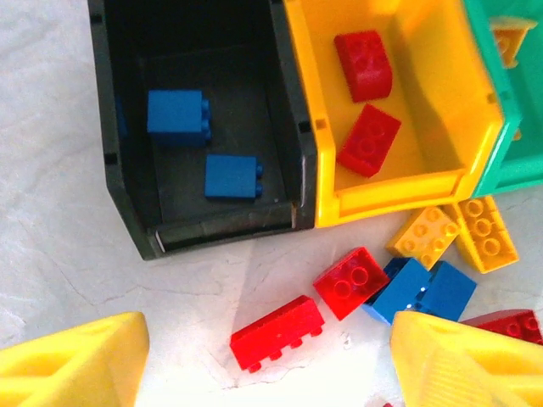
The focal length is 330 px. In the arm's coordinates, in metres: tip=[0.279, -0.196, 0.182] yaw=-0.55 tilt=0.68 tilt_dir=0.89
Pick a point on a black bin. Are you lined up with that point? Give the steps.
Black bin: pixel (128, 212)
Spot straight below the gripper: (244, 298)
Error right in the picture ≈ -0.072 m
Error up in the picture ≈ 0.054 m
Picture right, in the arm's axes = (cos(yaw), sin(yaw)) = (cos(-0.55), sin(-0.55)) = (0.853, -0.523)
Picture up, in the arm's axes = (-sin(yaw), cos(yaw)) = (0.523, 0.853)
Move = error right × picture right + error up × picture up = -0.072 × (0.853, -0.523) + 0.054 × (0.523, 0.853) = (-0.033, 0.084) m
Goal = tip + move = (0.279, -0.196) + (-0.033, 0.084) = (0.246, -0.112) m
Distance to move = √((-0.033)² + 0.084²) = 0.090 m
Lined up (within 0.02 m)? 0.090 ≥ 0.02, so no
